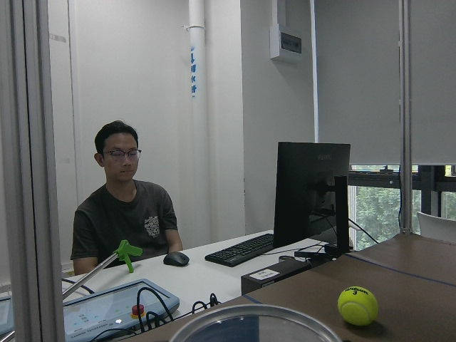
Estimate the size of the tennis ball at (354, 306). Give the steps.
Actual span ≈ 6.8 cm
Edge pixels: (338, 306), (377, 306)
Span in the image = 377 - 338 = 39 px
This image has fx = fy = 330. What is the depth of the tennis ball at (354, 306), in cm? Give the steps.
Depth = focal length * actual span / span in the image = 330 * 6.8 / 39 = 57.5 cm
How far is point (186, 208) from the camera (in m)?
2.695
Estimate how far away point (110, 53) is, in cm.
239.8
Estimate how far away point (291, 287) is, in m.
0.775
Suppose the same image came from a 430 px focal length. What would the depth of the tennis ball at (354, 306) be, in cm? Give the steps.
Depth = focal length * actual span / span in the image = 430 * 6.8 / 39 = 75.0 cm
